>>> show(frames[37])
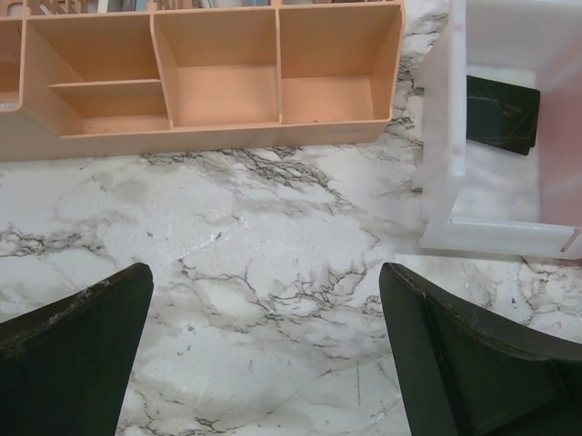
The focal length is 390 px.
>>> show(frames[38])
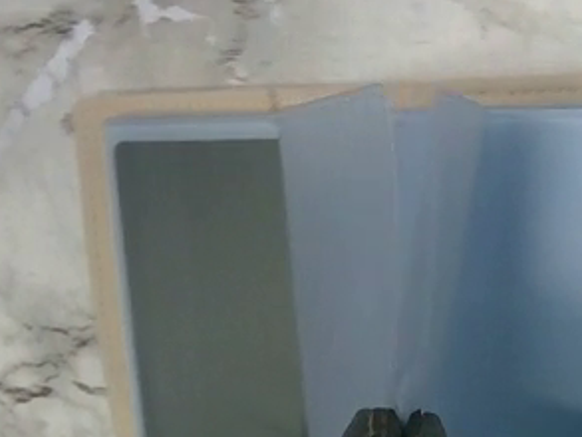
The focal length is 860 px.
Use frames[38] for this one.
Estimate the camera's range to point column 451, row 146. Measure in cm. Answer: 16.5
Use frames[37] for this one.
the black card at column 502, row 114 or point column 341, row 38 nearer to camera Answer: point column 341, row 38
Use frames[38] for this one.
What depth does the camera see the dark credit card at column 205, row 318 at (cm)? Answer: 20.6
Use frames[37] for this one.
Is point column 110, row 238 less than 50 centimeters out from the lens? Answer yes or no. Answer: yes
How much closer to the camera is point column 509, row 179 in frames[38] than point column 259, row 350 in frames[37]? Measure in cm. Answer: 13.7
